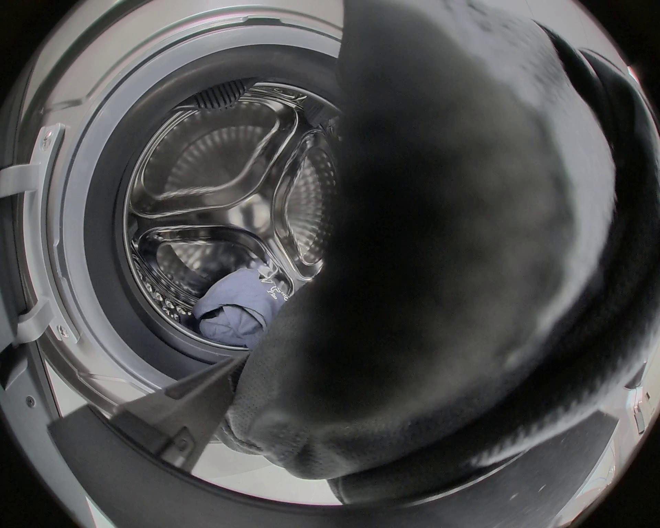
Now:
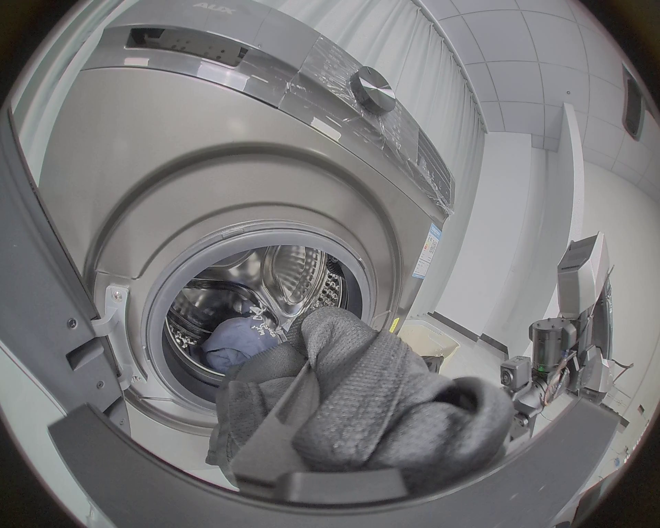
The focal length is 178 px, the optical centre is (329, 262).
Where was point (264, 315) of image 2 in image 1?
[275, 278]
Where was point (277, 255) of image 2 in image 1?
[290, 198]
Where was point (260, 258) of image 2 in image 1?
[268, 203]
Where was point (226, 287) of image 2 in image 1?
[228, 237]
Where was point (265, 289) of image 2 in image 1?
[276, 243]
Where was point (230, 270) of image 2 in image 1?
[232, 212]
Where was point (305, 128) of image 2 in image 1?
out of view
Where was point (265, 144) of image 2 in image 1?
out of view
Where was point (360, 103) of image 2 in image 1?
out of view
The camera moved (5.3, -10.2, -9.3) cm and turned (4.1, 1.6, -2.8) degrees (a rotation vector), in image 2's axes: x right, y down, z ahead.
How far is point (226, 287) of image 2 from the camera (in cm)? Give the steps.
Match in image 1: (228, 237)
Lens distortion: too large to triangulate
Estimated depth ≈ 44.5 cm
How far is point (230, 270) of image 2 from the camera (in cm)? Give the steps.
Match in image 1: (232, 212)
Lens distortion: too large to triangulate
Estimated depth ≈ 42.7 cm
